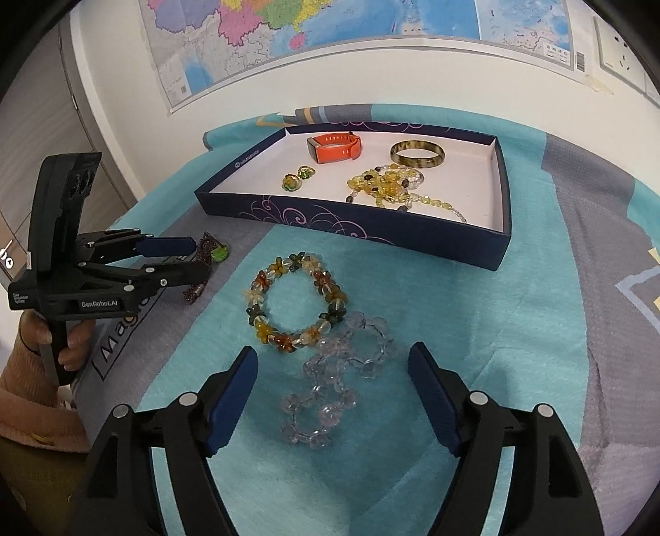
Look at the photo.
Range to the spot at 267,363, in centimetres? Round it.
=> 13 cm
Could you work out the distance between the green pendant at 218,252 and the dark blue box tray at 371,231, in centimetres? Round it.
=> 13 cm
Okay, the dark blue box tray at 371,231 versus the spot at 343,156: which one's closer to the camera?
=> the dark blue box tray at 371,231
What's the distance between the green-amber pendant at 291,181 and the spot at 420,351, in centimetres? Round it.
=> 21 cm
